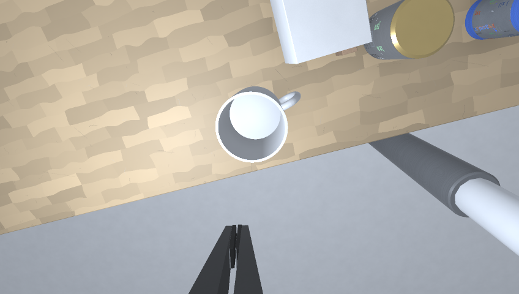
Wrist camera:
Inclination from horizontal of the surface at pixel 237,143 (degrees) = 89 deg
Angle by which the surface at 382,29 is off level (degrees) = 90 deg
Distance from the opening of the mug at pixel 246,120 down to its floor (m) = 0.101 m
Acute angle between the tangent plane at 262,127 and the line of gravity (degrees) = 90 deg
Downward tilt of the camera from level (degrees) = 73 deg
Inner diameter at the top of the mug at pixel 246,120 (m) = 0.090 m
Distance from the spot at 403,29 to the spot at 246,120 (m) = 0.258 m
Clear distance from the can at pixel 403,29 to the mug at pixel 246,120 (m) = 0.122 m
